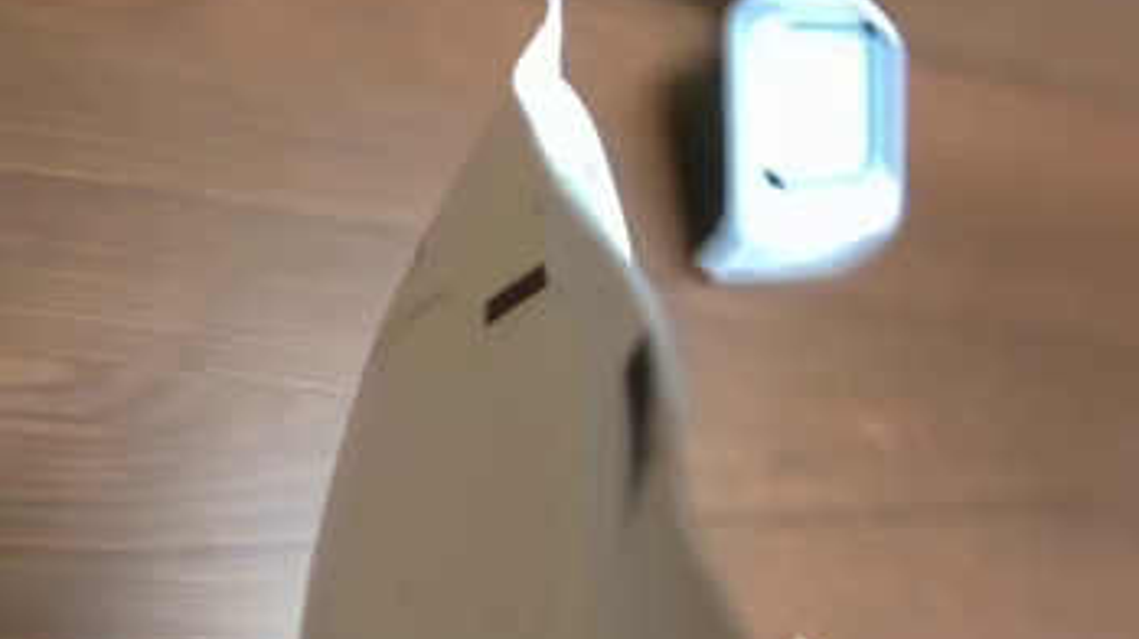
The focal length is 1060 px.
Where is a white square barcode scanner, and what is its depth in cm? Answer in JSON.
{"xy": [817, 57], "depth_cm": 51.3}
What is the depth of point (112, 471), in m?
0.47
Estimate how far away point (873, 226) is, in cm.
53.1
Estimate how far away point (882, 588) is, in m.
0.56
